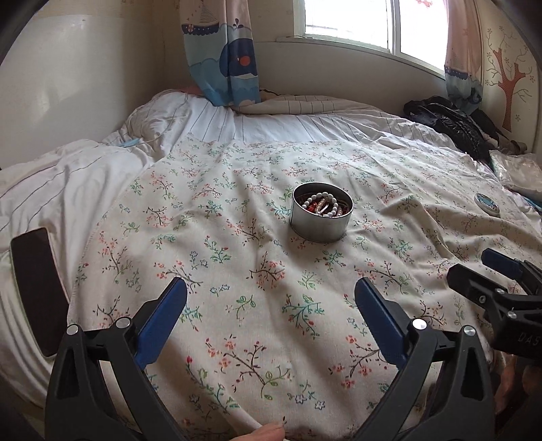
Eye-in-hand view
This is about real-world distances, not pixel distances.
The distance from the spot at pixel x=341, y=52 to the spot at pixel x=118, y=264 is 133.2 cm.
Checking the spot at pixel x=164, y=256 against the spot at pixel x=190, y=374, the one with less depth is the spot at pixel x=190, y=374.
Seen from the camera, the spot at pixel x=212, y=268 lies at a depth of 26.5 cm.
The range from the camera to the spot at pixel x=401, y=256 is 27.9 cm.
